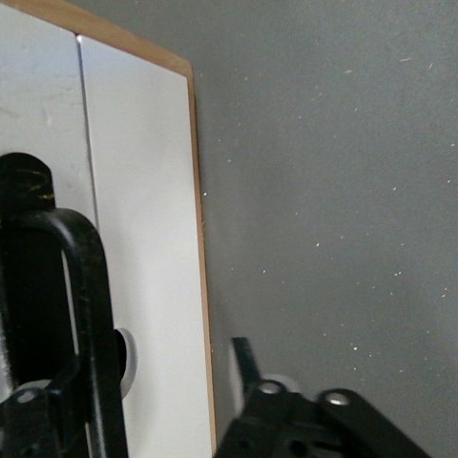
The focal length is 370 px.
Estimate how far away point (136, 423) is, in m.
0.211
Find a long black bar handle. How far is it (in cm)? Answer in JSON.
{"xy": [79, 240], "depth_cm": 12.8}
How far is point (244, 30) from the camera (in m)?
0.240
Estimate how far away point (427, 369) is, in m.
0.224
